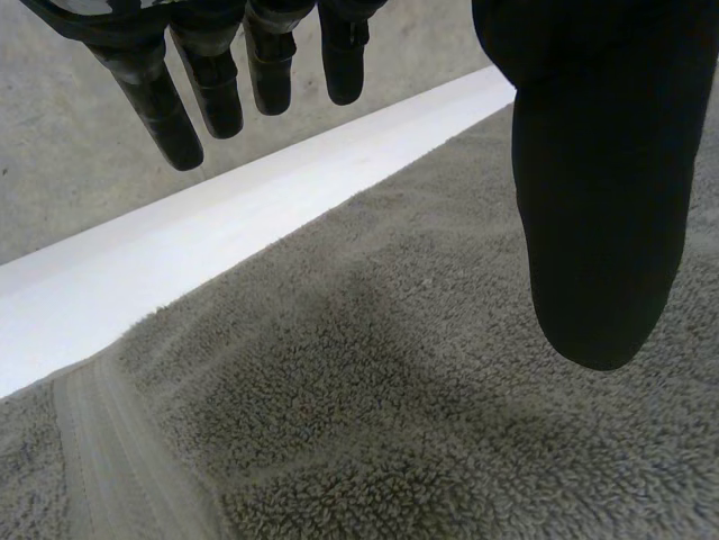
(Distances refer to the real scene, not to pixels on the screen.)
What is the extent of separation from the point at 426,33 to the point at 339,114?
0.724 ft

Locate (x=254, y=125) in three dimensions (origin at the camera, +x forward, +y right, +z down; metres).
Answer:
(0.662, -0.160, -0.223)

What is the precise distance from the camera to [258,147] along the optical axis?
2.211 feet

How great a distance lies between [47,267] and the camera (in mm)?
510

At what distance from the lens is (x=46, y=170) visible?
547 millimetres

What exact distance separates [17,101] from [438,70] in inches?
25.17

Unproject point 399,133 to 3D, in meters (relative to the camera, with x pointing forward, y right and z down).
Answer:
(0.627, 0.055, -0.200)

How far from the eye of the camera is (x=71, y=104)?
0.540 m

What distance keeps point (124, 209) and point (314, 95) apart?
33.1cm

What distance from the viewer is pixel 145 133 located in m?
0.591

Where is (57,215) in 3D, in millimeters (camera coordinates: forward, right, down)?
(567, -393, -76)

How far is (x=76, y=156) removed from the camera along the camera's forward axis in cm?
56.0

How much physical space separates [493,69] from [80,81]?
68.2 centimetres

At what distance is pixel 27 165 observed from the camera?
0.537 meters

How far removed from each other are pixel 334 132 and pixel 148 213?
0.305 m

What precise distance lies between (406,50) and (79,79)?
0.499m

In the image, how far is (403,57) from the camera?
2.482 feet

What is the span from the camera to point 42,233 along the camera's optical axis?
56.4cm
